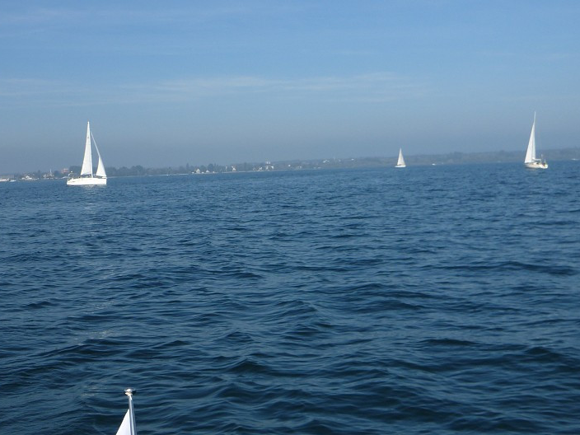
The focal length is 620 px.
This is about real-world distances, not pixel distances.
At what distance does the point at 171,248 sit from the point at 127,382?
2263cm

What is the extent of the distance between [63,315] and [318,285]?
904 centimetres

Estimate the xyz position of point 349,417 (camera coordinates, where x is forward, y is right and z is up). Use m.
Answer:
(11.04, 1.06, -3.58)

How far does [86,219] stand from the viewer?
187 feet

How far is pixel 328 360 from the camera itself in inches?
561

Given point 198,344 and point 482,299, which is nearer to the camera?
point 198,344

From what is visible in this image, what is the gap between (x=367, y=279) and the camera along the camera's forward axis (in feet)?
77.2

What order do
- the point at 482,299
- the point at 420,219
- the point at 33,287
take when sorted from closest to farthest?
1. the point at 482,299
2. the point at 33,287
3. the point at 420,219

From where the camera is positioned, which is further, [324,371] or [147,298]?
[147,298]

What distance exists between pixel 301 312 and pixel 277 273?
280 inches

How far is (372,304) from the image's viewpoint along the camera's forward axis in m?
19.5

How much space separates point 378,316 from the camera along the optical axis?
708 inches

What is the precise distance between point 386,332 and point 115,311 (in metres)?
8.94

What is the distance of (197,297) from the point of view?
2182 cm

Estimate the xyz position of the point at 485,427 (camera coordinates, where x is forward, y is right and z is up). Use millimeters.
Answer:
(10432, 3247, -3502)

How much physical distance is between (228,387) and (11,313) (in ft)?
34.0

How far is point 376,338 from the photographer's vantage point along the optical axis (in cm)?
1583

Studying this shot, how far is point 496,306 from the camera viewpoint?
18.6 metres

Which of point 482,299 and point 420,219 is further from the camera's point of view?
point 420,219

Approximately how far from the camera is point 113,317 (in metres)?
18.8

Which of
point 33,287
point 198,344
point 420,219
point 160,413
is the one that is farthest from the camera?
point 420,219

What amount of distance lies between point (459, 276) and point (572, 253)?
6.95 metres

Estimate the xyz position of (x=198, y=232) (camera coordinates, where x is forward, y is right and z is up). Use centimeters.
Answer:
(4302, -649, -110)
